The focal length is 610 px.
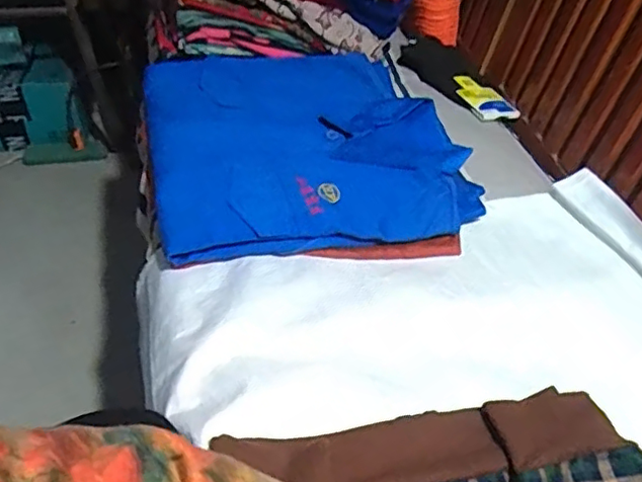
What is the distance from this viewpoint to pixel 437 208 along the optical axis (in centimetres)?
63.5

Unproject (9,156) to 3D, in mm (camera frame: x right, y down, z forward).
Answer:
(-644, -175, 1265)

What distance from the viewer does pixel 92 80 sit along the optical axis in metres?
1.192

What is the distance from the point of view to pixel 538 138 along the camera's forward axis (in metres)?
0.822

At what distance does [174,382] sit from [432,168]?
14.21 inches

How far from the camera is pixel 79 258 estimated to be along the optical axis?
1161 mm

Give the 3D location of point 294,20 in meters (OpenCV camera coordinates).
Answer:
(-0.036, -0.292, 0.811)

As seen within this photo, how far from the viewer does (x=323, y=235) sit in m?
0.600

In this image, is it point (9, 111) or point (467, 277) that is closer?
point (467, 277)

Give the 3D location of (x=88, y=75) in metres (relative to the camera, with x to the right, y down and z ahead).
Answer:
(-0.447, -0.319, 1.176)

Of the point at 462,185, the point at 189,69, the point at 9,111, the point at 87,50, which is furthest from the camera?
the point at 9,111

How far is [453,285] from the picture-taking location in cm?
59.0

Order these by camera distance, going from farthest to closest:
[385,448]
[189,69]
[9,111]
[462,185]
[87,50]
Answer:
[9,111] > [87,50] > [189,69] > [462,185] > [385,448]

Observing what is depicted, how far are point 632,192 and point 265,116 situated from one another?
422mm

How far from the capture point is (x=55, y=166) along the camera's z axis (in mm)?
1276

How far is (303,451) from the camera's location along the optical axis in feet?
1.446

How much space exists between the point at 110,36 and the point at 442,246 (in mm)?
807

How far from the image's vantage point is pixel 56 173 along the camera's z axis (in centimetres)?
125.3

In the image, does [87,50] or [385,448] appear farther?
[87,50]

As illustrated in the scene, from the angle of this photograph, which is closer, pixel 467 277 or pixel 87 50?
pixel 467 277

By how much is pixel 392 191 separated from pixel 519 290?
0.163m

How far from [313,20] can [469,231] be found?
1.220 ft

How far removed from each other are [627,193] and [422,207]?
8.98 inches
